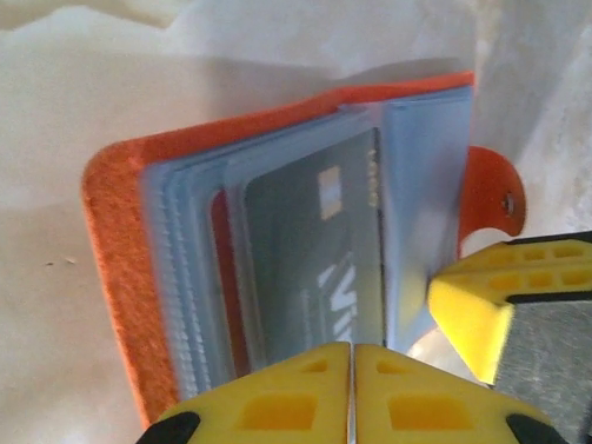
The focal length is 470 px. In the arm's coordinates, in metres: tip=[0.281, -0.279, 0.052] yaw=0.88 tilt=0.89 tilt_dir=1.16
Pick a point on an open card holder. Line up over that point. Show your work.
Open card holder: at (113, 219)
Where the gripper would land: (297, 338)
Error right in the image ≈ -0.032 m
Error up in the image ≈ 0.033 m
Image right, in the arm's axes = (cos(yaw), sin(yaw)) = (cos(0.88), sin(0.88)) = (0.637, 0.771)
Image up, in the arm's axes = (-sin(yaw), cos(yaw)) = (-0.771, 0.637)
Move = error right × image right + error up × image up = -0.032 × (0.637, 0.771) + 0.033 × (-0.771, 0.637) = (-0.046, -0.004) m
New position = tip + move = (0.281, -0.279) + (-0.046, -0.004) = (0.235, -0.283) m
Distance to move = √((-0.046)² + (-0.004)²) = 0.046 m
Lined up to begin with (within 0.02 m)? 0.046 ≥ 0.02, so no
